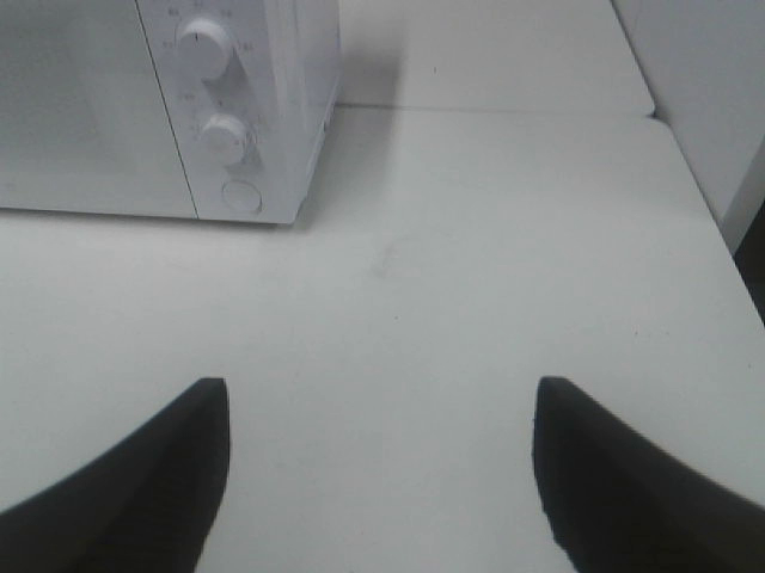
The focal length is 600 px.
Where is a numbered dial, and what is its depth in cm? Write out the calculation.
Pixel: (206, 44)
Endpoints: (182, 23), (226, 67)
Apparent span = √((226 − 182)² + (67 − 23)²) = 62 px
Physical span ≈ 4.4 cm
Distance from the camera = focal length × physical span / apparent span = 600 × 4.4 / 62 = 42.6 cm
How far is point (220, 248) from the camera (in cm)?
55.1
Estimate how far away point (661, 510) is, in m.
0.075
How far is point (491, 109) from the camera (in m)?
0.719
